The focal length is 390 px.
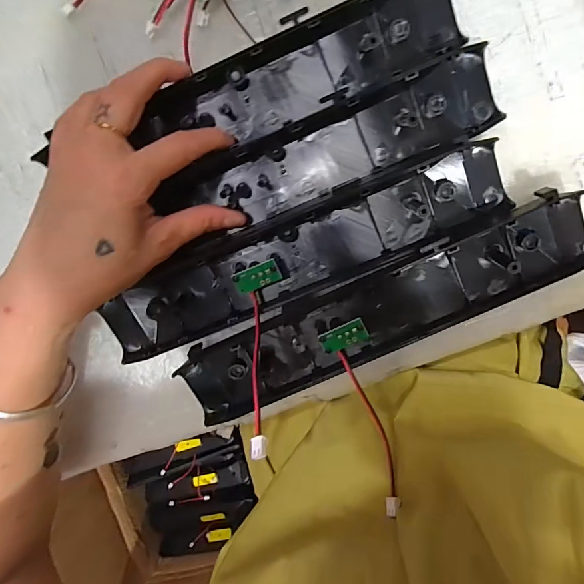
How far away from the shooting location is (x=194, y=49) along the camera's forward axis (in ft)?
0.783

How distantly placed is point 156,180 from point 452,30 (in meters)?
0.199

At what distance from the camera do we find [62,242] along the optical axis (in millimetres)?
199

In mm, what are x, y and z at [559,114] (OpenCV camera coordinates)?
(171, -114, 230)

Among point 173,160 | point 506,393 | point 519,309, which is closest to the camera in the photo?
point 173,160

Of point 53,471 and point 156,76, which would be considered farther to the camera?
point 53,471

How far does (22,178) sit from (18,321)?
13.3cm

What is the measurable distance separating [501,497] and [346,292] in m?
0.140

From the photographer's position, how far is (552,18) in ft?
0.719

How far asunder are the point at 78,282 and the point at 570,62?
31.6cm

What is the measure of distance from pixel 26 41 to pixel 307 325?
270mm

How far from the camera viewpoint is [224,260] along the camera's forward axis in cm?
26.9

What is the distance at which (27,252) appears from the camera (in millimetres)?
203

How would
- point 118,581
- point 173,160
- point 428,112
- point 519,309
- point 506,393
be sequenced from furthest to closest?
point 118,581, point 506,393, point 519,309, point 428,112, point 173,160

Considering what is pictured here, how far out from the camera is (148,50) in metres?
0.251

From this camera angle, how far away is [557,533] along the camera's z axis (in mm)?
152

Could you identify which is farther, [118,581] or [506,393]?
[118,581]

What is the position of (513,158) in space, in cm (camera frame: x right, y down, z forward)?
(14.4, -8.8, 23.9)

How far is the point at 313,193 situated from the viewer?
25.3 cm

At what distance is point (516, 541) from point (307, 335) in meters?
0.154

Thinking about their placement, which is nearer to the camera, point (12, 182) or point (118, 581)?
point (12, 182)

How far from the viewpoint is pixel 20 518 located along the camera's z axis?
0.859ft

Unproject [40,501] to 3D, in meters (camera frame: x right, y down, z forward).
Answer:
(-0.157, 0.129, 0.270)
